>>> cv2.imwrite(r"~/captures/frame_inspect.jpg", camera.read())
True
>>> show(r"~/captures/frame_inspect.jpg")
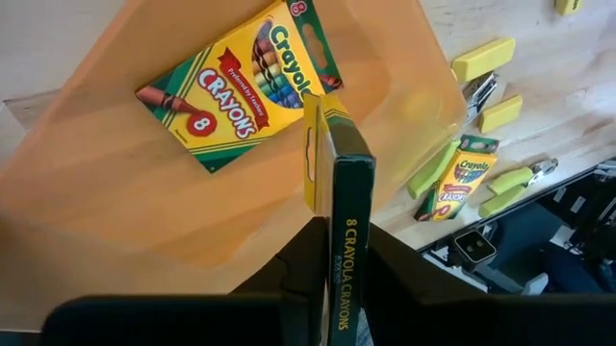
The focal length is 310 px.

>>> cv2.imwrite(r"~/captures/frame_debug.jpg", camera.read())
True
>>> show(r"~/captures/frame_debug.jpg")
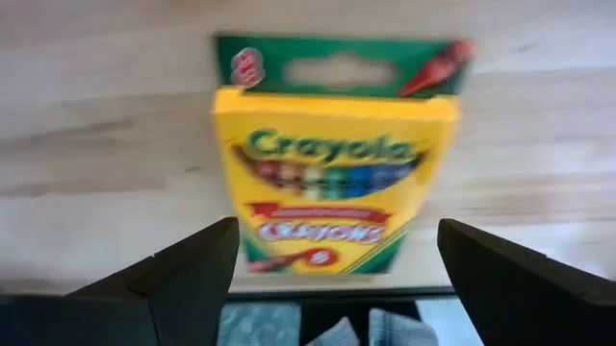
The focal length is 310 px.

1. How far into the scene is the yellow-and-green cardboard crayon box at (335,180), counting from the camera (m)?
Approx. 0.103 m
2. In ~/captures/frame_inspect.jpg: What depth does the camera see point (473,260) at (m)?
Approx. 0.419 m
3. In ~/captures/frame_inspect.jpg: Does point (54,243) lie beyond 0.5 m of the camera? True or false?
False
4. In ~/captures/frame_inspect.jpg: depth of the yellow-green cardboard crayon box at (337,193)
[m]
Approx. 0.071 m
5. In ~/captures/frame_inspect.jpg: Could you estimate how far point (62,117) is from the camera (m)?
Approx. 0.168 m
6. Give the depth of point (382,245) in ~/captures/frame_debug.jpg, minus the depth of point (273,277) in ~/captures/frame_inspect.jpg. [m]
0.070 m
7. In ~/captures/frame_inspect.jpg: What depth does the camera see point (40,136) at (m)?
Approx. 0.169 m
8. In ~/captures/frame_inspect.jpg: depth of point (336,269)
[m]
Approx. 0.078 m
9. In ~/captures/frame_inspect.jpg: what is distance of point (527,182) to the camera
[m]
Approx. 0.422 m
